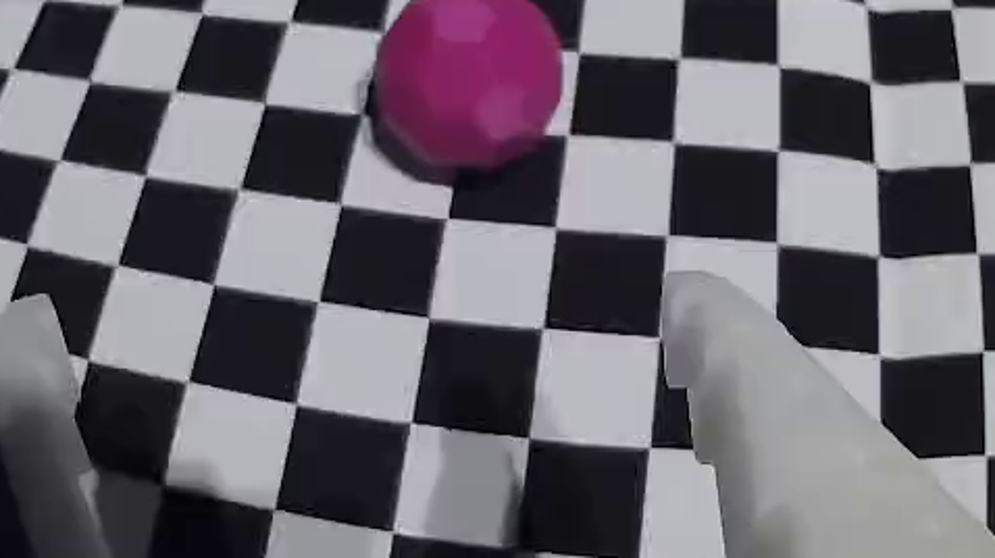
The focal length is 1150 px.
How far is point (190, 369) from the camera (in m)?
0.187
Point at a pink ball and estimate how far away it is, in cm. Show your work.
Pixel: (469, 71)
Edges: (375, 75), (560, 75)
Apparent size = 560 - 375 = 185 px
Actual size ≈ 3.2 cm
Depth = focal length · actual size / apparent size = 1150 · 3.2 / 185 = 19.9 cm
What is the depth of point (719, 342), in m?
0.101
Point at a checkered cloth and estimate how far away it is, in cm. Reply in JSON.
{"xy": [848, 5], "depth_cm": 23.8}
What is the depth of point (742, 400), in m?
0.093
